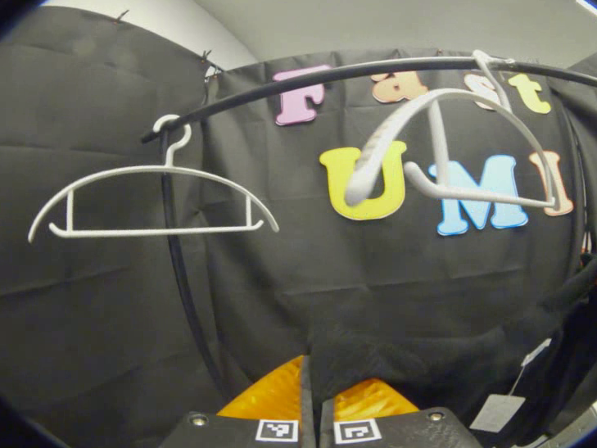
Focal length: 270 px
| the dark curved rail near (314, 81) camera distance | 26.6 cm. |
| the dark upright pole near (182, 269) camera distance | 41.2 cm. |
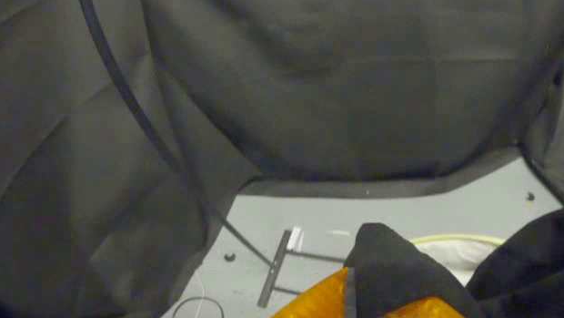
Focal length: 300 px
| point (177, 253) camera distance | 104.7 cm. |
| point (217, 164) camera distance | 112.8 cm. |
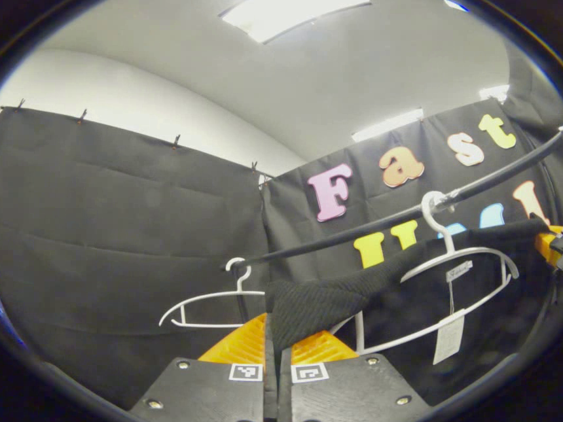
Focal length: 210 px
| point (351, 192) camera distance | 118.4 cm. |
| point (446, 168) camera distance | 83.8 cm. |
